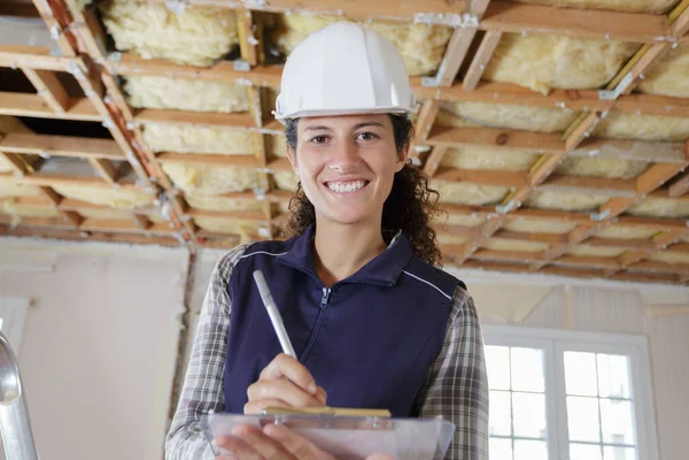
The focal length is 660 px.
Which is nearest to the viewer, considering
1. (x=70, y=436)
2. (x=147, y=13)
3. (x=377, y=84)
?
(x=377, y=84)

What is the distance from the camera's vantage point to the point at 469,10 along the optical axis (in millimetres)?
2537

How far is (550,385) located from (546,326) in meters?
0.51

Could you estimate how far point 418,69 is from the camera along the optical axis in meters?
3.05

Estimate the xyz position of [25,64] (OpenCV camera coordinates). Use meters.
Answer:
(-1.48, -0.76, 3.05)

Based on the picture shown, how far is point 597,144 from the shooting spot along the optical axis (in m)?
3.63

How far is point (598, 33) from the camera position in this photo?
2.60 m

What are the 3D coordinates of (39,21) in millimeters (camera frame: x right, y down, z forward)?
(-1362, -931, 2943)

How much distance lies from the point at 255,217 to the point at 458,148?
1.92 meters

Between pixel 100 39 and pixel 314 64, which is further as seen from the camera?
pixel 100 39

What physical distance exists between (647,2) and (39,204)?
14.9ft

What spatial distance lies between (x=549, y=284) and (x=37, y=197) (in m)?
4.44

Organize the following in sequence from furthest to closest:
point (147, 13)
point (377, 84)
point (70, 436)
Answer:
point (70, 436) > point (147, 13) > point (377, 84)

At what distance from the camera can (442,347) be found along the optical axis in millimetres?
1102

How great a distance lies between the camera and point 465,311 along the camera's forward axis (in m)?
1.14

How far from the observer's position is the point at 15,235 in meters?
5.93

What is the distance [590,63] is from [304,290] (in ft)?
7.52

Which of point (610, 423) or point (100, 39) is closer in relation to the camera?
point (100, 39)

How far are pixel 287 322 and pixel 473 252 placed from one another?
4683mm

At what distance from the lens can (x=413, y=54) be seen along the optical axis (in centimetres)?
291

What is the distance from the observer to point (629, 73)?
2947mm

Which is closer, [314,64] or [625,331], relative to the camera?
[314,64]

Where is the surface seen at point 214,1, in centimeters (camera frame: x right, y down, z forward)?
(-51, -89, 256)
